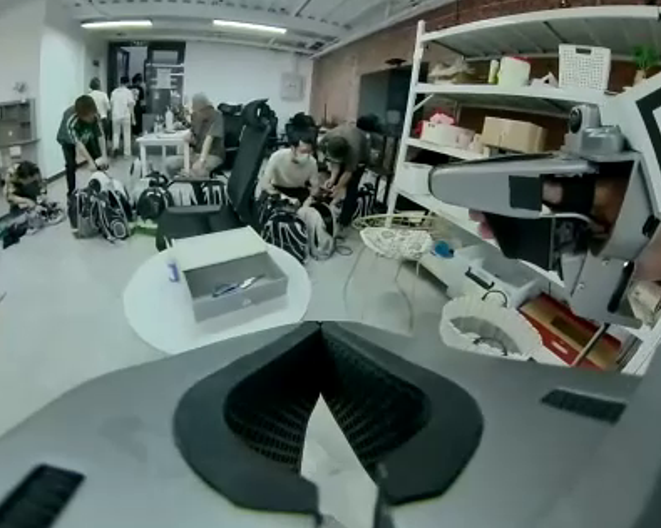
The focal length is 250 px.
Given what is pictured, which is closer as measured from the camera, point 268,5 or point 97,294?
point 97,294

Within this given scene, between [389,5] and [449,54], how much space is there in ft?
4.623

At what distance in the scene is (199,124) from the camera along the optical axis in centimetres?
208.6

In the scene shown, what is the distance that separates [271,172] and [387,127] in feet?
4.376

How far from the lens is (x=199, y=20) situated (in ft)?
8.495

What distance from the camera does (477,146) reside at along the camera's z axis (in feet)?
4.427

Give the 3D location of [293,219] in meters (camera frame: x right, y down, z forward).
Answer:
(-0.253, -0.301, 1.706)

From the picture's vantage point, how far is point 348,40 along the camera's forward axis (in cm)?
311.0

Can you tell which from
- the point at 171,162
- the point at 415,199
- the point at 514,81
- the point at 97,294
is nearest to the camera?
the point at 514,81

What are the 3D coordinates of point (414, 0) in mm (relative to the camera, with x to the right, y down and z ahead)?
(1085, -2987, 1877)

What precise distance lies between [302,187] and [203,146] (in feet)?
3.624

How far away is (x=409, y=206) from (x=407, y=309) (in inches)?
43.67

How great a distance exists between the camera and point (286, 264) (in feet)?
2.492

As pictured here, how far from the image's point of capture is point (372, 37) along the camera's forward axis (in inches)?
106.58

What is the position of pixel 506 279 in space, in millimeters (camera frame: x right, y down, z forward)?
(910, 119, 1212)

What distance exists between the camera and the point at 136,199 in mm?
1793

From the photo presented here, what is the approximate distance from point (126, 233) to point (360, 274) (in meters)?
1.926

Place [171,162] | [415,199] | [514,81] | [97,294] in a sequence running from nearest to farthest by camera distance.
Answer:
[514,81] → [97,294] → [415,199] → [171,162]

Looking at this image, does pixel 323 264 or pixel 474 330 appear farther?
pixel 323 264

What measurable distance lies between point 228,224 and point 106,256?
3.845 feet

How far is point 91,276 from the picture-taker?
4.349 feet

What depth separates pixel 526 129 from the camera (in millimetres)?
1018

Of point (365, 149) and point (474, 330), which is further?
point (365, 149)
